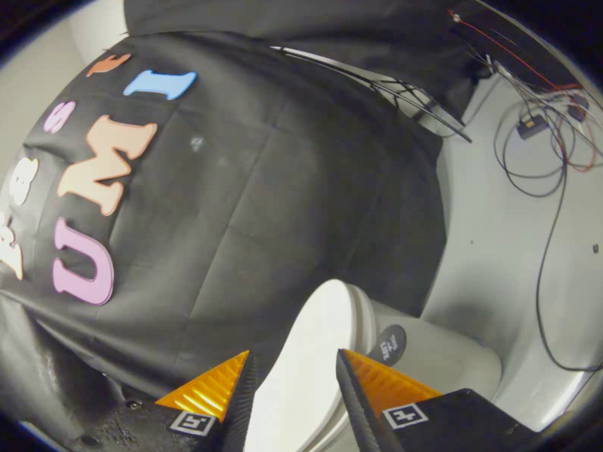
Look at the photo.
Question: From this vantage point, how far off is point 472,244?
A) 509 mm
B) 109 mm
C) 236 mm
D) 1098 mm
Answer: A

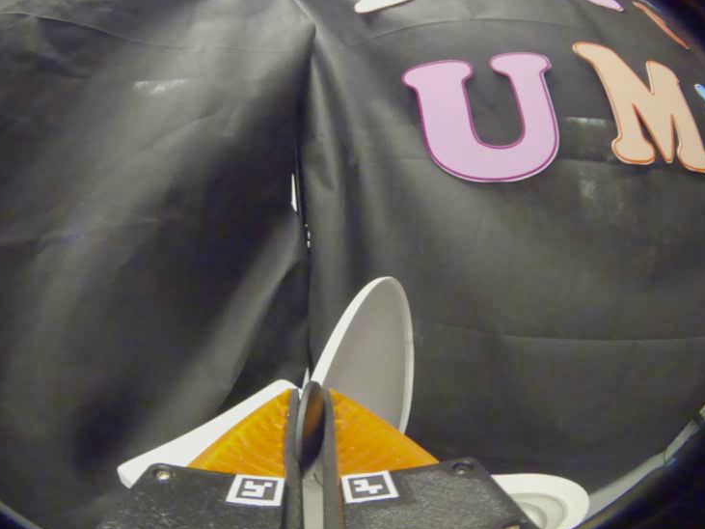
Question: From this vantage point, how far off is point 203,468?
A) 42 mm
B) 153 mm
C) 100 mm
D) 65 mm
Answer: D

